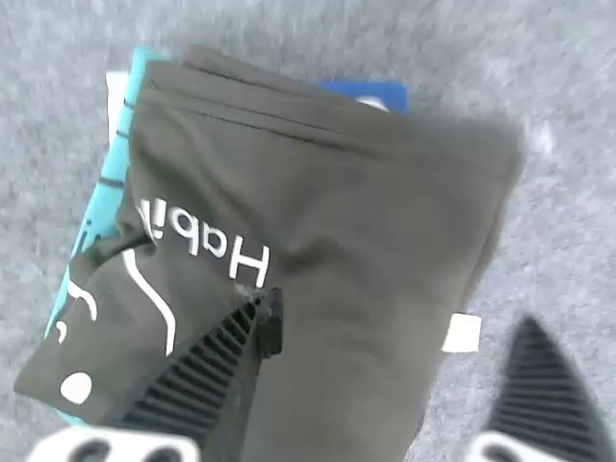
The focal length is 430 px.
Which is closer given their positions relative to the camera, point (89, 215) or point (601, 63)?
point (89, 215)

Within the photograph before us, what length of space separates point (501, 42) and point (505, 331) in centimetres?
17.9

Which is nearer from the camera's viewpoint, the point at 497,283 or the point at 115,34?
the point at 115,34

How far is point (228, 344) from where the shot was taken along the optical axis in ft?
0.343

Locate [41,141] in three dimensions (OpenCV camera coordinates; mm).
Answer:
(-146, -48, 230)

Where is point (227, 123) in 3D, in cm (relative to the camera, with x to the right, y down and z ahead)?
(-4.1, -4.9, 19.6)

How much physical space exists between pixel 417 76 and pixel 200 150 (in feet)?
0.476

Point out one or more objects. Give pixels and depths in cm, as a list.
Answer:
- small white tag [462, 332]: 25.4 cm
- teal shirt [92, 241]: 19.5 cm

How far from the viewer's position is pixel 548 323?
27.4 cm

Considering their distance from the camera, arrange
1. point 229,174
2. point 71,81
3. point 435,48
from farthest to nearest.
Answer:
point 435,48 → point 71,81 → point 229,174

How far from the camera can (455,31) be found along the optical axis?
10.50 inches

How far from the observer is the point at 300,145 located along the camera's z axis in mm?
202

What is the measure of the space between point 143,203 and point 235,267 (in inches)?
1.80

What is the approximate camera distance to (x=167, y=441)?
0.235ft

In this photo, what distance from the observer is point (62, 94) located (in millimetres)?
232

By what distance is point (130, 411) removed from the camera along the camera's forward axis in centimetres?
8.0

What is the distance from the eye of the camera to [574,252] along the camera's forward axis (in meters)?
0.277

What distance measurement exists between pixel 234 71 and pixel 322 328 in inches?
4.88
